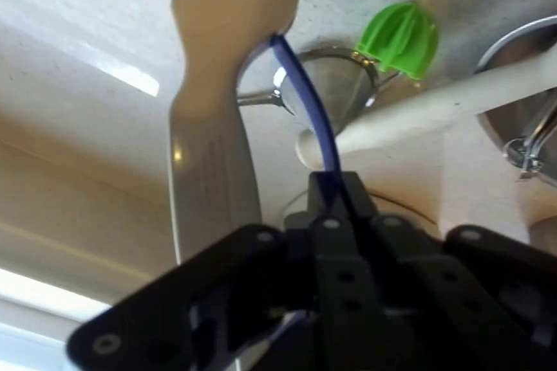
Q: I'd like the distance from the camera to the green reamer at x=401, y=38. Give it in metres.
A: 0.358 metres
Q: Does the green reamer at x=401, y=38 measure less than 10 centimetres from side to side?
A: yes
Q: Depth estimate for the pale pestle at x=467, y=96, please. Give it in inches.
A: 14.7 inches
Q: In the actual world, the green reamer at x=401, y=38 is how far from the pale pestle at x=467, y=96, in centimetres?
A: 7.3 centimetres
